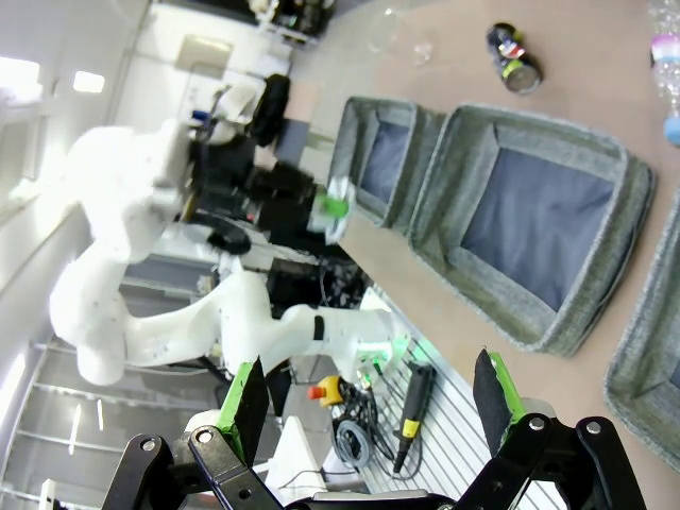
The spot at pixel (48, 182) lies at roughly 2.85 meters from the camera.
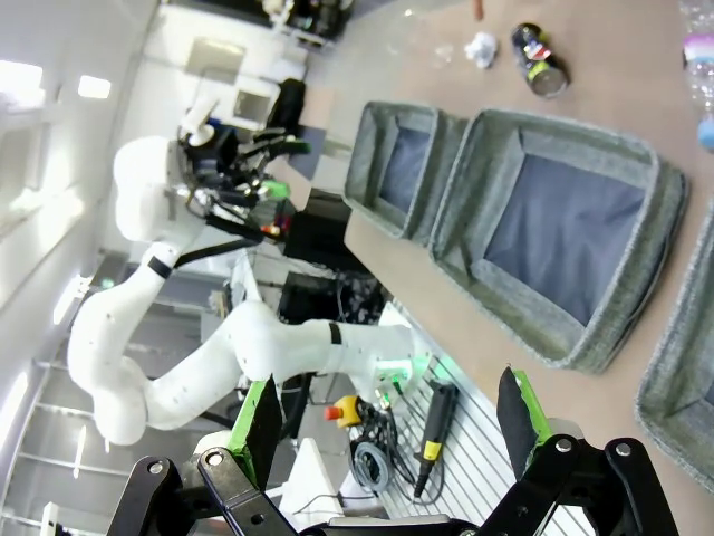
The spot at pixel (650, 117) lies at roughly 0.33 meters from the camera.
